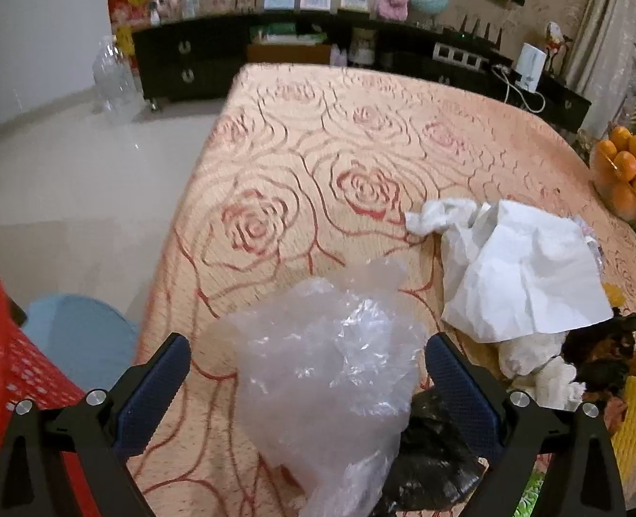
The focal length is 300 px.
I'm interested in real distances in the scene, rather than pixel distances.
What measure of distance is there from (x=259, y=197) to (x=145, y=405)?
18.0 cm

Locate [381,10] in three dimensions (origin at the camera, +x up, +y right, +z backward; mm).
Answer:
(1033, 281, -903)

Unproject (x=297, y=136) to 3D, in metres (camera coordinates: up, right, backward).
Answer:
(0.125, -0.020, -0.287)

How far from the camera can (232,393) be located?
5.32 inches

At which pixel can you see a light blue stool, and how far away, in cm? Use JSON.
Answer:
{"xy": [76, 335], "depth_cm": 24.6}

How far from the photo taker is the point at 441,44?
0.94 m

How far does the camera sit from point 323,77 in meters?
0.42

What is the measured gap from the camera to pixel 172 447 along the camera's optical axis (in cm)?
11.2

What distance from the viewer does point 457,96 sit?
0.46 metres

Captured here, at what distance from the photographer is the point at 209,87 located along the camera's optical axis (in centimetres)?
110.1

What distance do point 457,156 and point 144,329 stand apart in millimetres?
342

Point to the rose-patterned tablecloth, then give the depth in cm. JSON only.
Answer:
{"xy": [306, 167], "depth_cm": 25.3}

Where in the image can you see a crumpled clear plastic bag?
(330, 383)

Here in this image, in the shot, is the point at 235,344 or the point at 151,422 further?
the point at 235,344

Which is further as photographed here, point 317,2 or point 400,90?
point 317,2

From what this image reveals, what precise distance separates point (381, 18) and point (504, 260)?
1275mm

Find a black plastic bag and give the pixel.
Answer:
[431, 455]

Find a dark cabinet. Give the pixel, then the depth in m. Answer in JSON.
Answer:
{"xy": [191, 61], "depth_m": 0.981}

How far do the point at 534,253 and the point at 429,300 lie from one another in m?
0.07

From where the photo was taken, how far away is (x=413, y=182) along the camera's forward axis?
257mm

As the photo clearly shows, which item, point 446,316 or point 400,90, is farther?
point 400,90

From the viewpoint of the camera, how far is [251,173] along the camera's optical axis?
0.24 meters
